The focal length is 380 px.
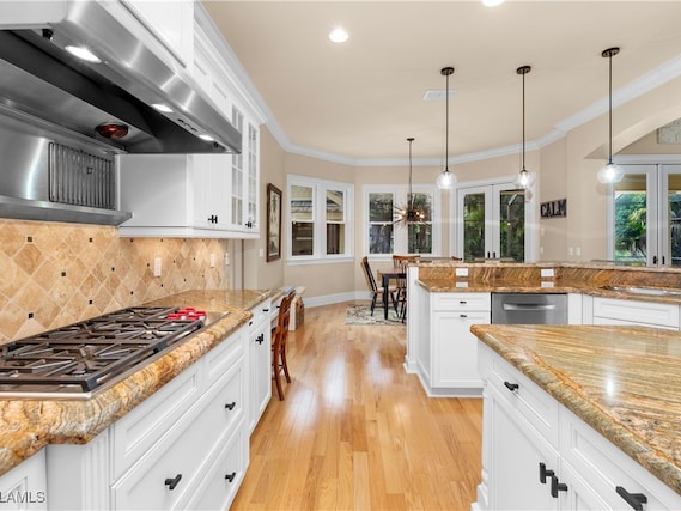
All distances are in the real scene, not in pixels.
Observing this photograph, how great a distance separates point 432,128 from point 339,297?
11.9ft

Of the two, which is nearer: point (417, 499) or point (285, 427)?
point (417, 499)

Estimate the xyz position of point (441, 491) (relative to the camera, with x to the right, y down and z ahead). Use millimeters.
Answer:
(515, 1207, 1964)

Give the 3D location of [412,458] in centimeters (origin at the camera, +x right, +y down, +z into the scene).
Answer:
(42, 120, 226)

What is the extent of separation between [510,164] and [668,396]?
6.66 m

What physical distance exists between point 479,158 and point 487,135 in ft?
4.26

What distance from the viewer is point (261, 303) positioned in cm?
255

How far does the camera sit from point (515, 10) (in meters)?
2.74

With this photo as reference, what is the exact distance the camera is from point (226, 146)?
5.98 feet

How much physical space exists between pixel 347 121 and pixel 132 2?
14.4 ft

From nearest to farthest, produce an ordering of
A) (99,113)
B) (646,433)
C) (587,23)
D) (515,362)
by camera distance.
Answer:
(646,433), (515,362), (99,113), (587,23)

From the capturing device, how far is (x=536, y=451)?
1165 millimetres

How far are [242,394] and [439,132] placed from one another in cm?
510

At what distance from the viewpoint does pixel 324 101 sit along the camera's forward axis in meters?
4.56

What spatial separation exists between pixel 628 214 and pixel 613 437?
5.41 m

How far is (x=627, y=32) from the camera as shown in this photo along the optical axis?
10.1 feet

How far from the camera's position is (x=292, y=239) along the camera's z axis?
690 centimetres

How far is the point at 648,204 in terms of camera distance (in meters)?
5.03

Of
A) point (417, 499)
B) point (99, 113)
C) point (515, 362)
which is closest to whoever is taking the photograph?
point (515, 362)

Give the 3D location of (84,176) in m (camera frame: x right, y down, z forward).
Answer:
(-1.11, -0.34, 1.68)

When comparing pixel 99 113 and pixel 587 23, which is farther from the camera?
pixel 587 23

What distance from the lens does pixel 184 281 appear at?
9.02 ft

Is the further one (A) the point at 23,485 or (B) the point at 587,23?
(B) the point at 587,23
